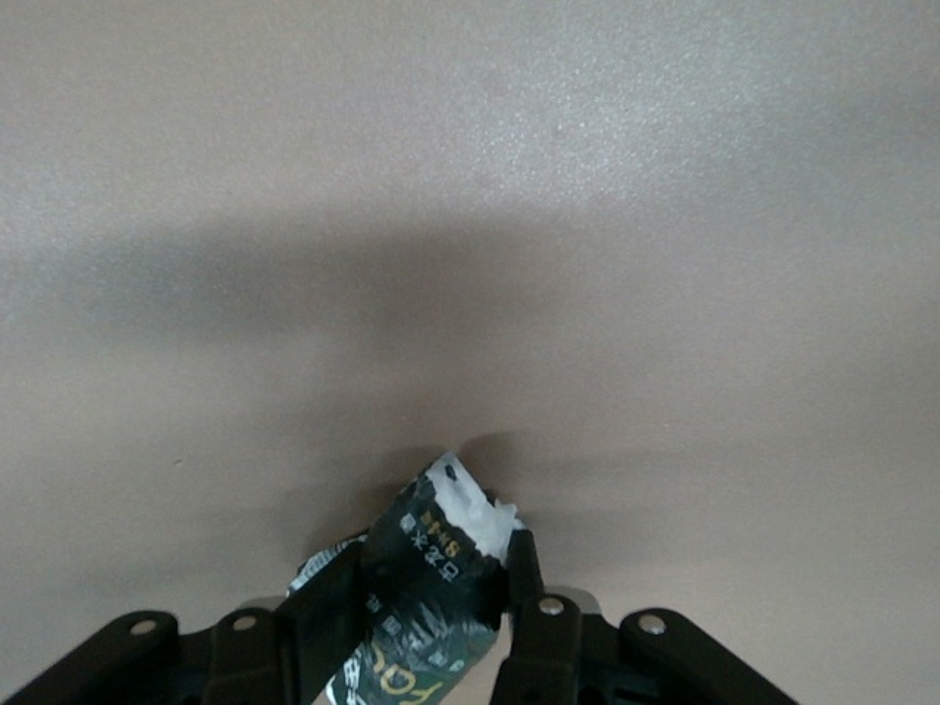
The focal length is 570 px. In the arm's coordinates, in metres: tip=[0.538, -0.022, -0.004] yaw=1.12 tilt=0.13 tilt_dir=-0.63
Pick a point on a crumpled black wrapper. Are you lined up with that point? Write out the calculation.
Crumpled black wrapper: at (441, 588)
Spot straight below the gripper: (436, 561)
Gap right in the image ≈ 0.005 m
Gap up in the image ≈ 0.015 m, after correcting for the viewing angle (in raw pixels, the point is below the landing spot)
Image right, in the arm's axes = (cos(yaw), sin(yaw)) = (cos(1.12), sin(1.12)) = (0.436, 0.900)
Image up, in the arm's axes = (-sin(yaw), cos(yaw)) = (-0.900, 0.436)
Move = gap right × image right + gap up × image up = 0.005 × (0.436, 0.900) + 0.015 × (-0.900, 0.436) = (-0.011, 0.011) m
Goal = tip + move = (0.538, -0.022) + (-0.011, 0.011) = (0.527, -0.011) m
Length of the move = √((-0.011)² + 0.011²) = 0.016 m
Lined up (within 0.02 m)? 0.016 < 0.02, so yes
